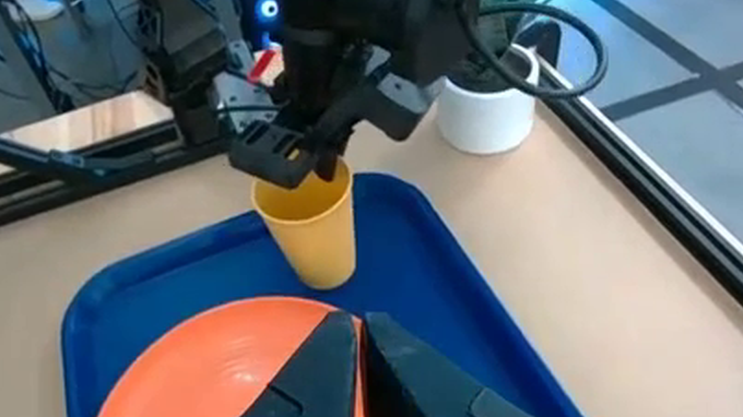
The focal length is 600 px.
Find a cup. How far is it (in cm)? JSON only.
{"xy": [306, 214], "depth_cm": 50.1}
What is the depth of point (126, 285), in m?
0.59
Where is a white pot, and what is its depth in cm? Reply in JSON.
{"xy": [483, 119], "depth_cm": 59.3}
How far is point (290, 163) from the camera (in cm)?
39.5
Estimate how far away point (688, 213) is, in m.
0.54
